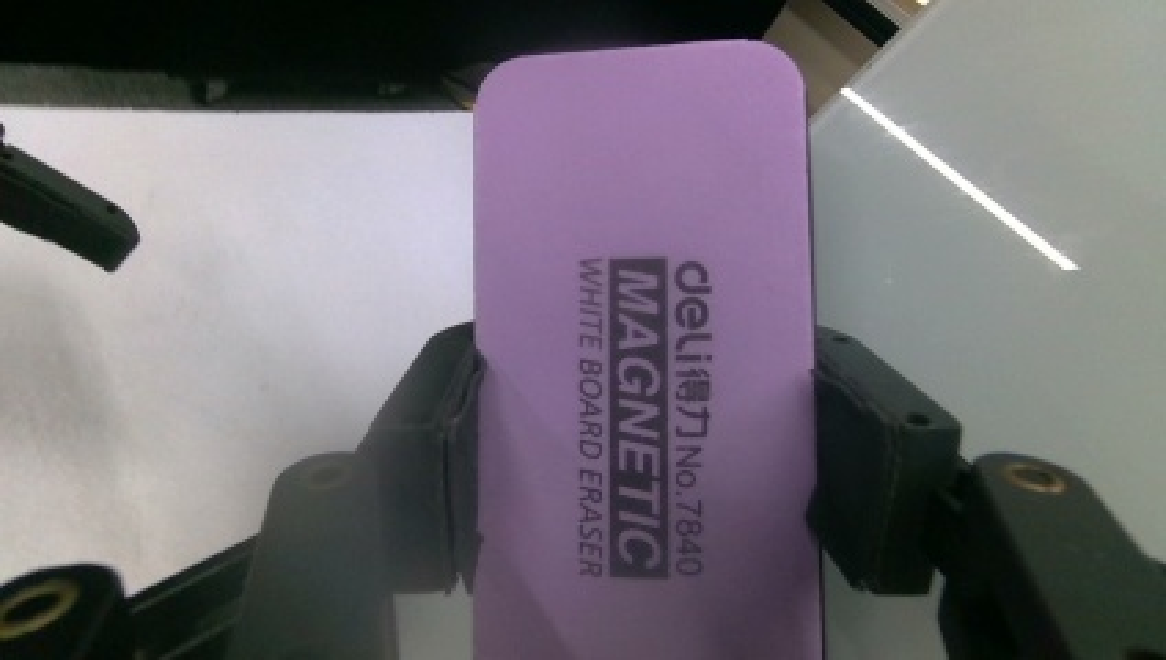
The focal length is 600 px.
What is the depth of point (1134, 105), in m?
0.082
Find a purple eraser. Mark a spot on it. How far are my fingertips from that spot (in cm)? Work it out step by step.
Where the fingertips would meet: at (628, 375), depth ≈ 11.2 cm
Purple eraser: at (644, 309), depth ≈ 8.8 cm
Ahead = object depth - fingertip depth = 8.8 - 11.2 = -2.4 cm
Right of the fingertips ≈ 0.0 cm
Down from the fingertips ≈ -1.1 cm
Straight-line distance = √(ahead² + right² + down²) = √((-2.4)² + 0.0² + (-1.1)²) = 2.6 cm
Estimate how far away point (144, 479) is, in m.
0.212
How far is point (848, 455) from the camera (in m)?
0.077
